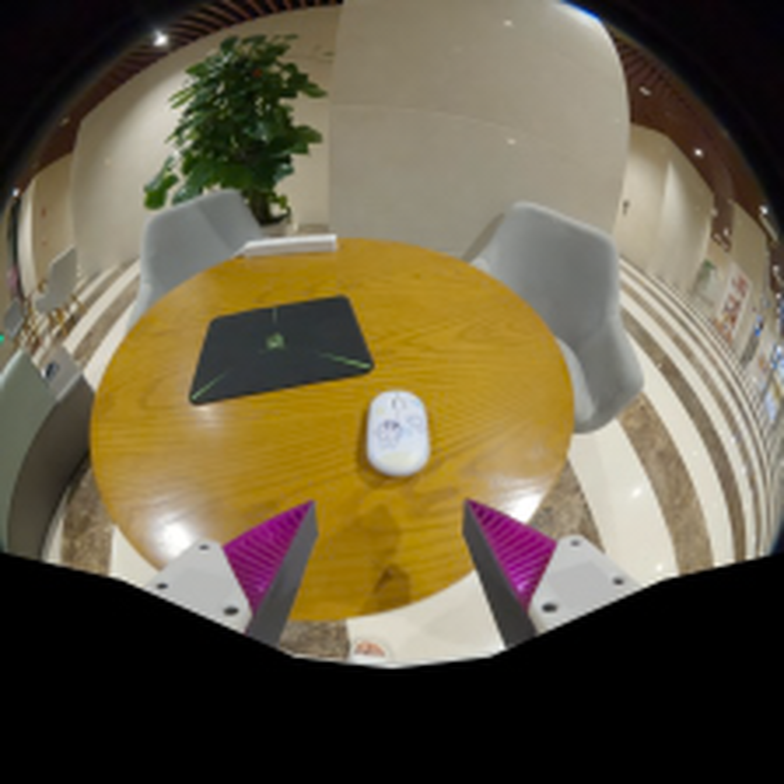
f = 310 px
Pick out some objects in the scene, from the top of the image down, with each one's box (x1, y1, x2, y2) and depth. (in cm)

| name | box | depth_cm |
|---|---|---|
| gray chair | [126, 189, 262, 329] | 91.6 |
| gray chair | [472, 203, 644, 434] | 96.4 |
| white rectangular box | [238, 234, 336, 256] | 65.3 |
| black mouse pad | [189, 298, 374, 406] | 41.7 |
| white computer mouse | [368, 392, 430, 476] | 29.8 |

